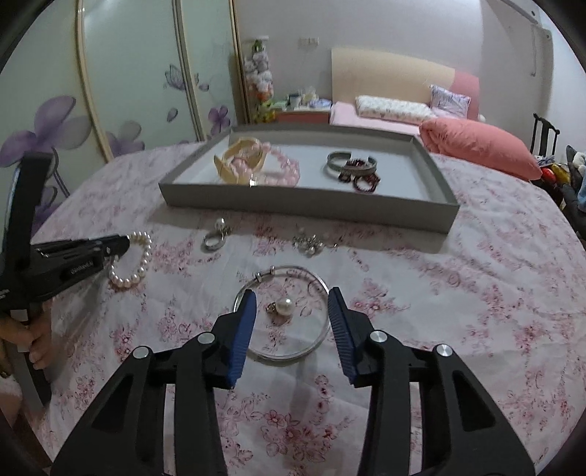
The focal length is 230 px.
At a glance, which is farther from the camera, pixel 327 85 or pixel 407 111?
pixel 327 85

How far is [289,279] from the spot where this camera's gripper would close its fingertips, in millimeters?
37

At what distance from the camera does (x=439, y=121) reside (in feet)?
2.98

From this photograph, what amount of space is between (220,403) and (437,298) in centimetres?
16.4

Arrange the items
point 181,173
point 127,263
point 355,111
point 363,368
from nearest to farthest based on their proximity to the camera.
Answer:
1. point 363,368
2. point 127,263
3. point 181,173
4. point 355,111

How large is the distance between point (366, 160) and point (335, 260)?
0.619 feet

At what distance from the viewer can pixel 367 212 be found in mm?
193

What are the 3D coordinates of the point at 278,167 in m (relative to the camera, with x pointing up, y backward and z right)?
(0.092, -0.288, -0.019)

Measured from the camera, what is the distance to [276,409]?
100 millimetres

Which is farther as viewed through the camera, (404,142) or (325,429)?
(404,142)

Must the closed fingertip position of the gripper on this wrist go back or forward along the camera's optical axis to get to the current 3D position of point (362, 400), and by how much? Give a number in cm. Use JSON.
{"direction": "back", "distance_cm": 3.0}

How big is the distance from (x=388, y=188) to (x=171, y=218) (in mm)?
255

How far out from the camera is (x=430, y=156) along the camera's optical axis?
0.789 ft

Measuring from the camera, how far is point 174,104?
110.1 cm

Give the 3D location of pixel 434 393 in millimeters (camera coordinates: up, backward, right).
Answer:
(-51, -50, 47)

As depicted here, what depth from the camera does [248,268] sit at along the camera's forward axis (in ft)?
0.58

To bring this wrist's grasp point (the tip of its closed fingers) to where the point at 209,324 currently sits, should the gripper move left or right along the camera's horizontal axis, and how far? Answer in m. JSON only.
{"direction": "left", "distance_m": 0.059}

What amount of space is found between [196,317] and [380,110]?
174.9cm

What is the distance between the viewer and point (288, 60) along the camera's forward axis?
5.281ft

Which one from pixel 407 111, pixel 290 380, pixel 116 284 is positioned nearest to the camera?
pixel 290 380

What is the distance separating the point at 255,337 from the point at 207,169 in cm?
26.8

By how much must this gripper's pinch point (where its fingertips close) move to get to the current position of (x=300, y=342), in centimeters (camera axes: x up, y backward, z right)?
(-2.8, -0.1, 0.4)

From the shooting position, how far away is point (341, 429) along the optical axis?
8.8cm

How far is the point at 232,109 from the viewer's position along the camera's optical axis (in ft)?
5.83

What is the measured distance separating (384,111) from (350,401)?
5.775 ft

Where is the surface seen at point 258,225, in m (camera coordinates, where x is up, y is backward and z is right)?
(0.011, -0.212, -0.033)

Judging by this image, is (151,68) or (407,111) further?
(407,111)
